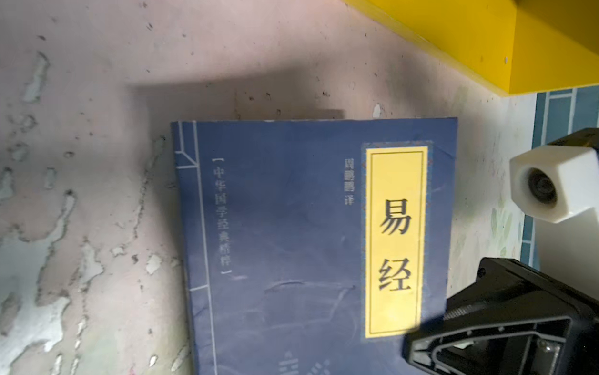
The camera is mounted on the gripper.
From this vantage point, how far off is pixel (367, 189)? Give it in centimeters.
approximately 14.1 cm
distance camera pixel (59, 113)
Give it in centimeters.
approximately 11.7 cm
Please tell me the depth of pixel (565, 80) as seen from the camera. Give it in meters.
approximately 0.415 m
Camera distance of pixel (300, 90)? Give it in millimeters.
approximately 198 mm
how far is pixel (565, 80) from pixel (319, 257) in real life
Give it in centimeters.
approximately 45.1 cm
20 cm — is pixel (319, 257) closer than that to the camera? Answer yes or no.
yes
